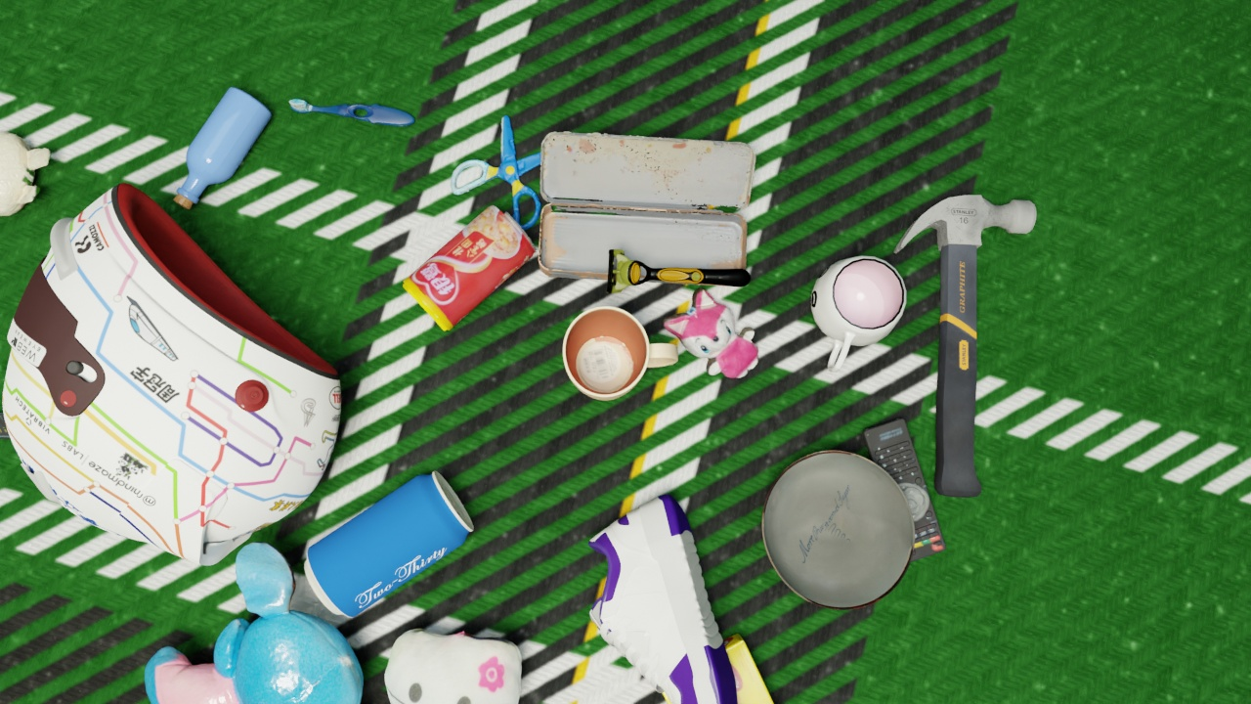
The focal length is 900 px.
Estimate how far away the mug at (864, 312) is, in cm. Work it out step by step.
Edges: (841, 260), (841, 367)
True size parallel to the image plane ~ 10.7 cm
Size in pixels = 367 - 260 = 107 px
Distance = focal length * true size / size in pixels = 900 * 10.7 / 107 = 90.0 cm
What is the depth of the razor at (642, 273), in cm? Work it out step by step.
Edges: (608, 273), (750, 273)
True size parallel to the image plane ~ 14.2 cm
Size in pixels = 750 - 608 = 142 px
Distance = focal length * true size / size in pixels = 900 * 14.2 / 142 = 90.0 cm
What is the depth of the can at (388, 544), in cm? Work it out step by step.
Edges: (314, 594), (458, 497)
True size parallel to the image plane ~ 16.6 cm
Size in pixels = sqrt((458 - 314)**2 + (594 - 497)**2) = 174 px
Distance = focal length * true size / size in pixels = 900 * 16.6 / 174 = 85.9 cm
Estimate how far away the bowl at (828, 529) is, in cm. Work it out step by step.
Edges: (837, 450), (837, 608)
True size parallel to the image plane ~ 15.6 cm
Size in pixels = 608 - 450 = 158 px
Distance = focal length * true size / size in pixels = 900 * 15.6 / 158 = 88.9 cm
